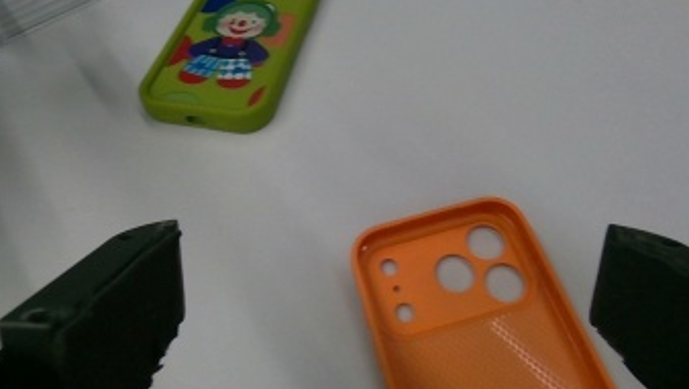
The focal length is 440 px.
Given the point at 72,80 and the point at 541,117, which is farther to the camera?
the point at 72,80

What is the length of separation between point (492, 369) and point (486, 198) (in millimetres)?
71

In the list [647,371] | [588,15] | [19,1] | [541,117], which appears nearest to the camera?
[647,371]

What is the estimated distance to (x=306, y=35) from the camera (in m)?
0.27

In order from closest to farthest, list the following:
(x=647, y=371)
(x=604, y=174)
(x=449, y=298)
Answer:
1. (x=647, y=371)
2. (x=449, y=298)
3. (x=604, y=174)

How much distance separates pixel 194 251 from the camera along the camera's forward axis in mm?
201

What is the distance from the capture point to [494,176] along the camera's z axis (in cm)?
20.9

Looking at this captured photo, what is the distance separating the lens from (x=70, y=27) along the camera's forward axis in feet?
0.96

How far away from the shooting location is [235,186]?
21.7 centimetres

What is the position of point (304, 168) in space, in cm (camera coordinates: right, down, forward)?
(-2.0, -1.3, 22.0)

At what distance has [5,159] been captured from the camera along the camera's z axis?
238 millimetres

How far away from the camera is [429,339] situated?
0.17 m

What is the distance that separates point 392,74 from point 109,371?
0.21m

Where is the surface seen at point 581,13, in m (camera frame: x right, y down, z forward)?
(0.140, -0.107, 0.262)

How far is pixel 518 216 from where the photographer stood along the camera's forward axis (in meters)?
0.19

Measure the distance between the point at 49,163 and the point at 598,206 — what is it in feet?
0.90

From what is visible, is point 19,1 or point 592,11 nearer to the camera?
point 592,11

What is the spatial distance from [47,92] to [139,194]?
10.6 centimetres

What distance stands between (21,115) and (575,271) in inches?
11.93

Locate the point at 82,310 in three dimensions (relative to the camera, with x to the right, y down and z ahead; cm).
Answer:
(-3.6, 1.6, 6.0)

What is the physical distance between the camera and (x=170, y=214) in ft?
0.69

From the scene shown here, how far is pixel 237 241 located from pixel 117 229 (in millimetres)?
61
